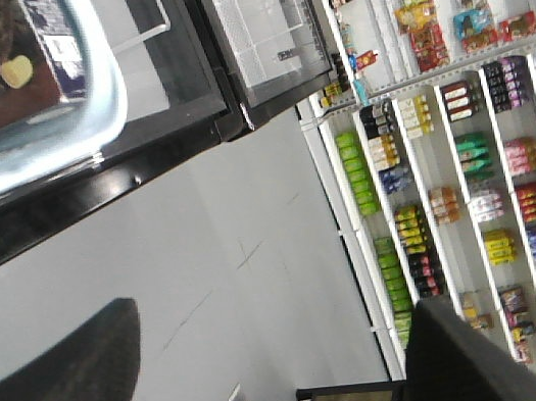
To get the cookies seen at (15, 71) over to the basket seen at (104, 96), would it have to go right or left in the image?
right

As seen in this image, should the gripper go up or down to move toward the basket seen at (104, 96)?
up

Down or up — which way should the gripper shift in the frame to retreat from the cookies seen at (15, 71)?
down

